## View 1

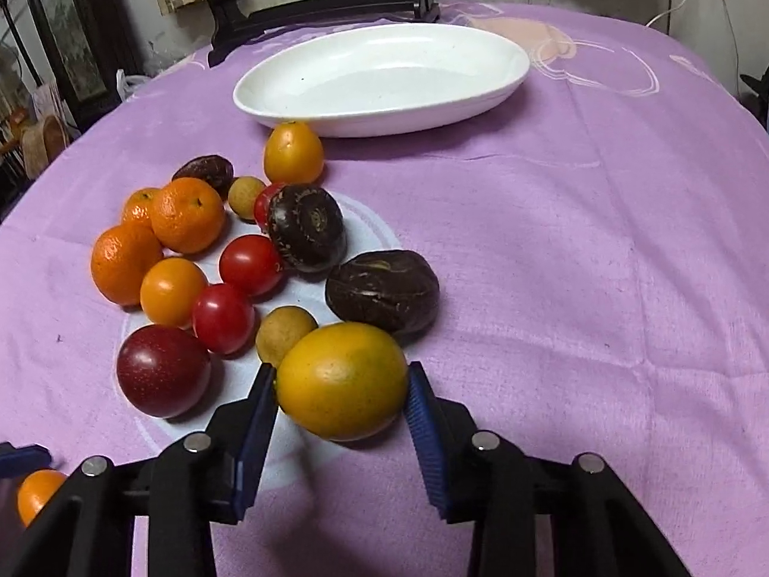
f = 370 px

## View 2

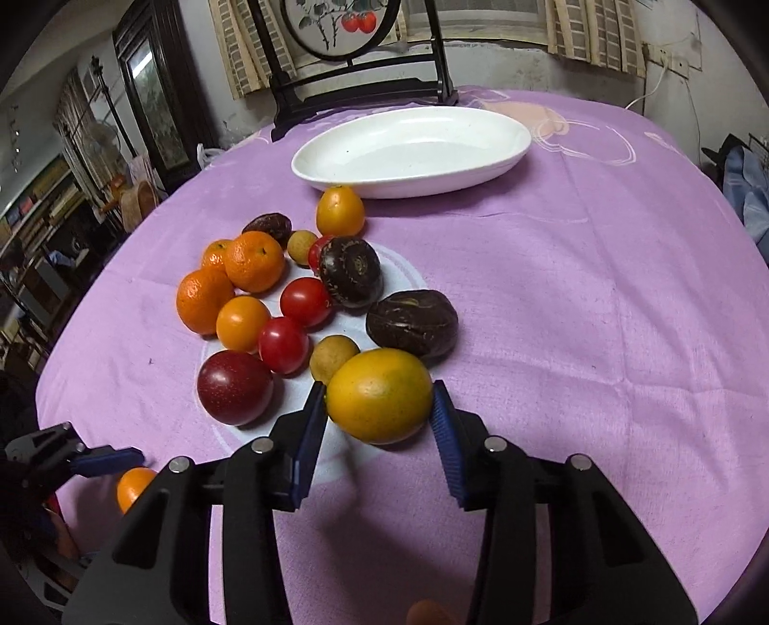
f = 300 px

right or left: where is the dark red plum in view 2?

left

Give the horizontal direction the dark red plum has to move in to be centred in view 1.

right

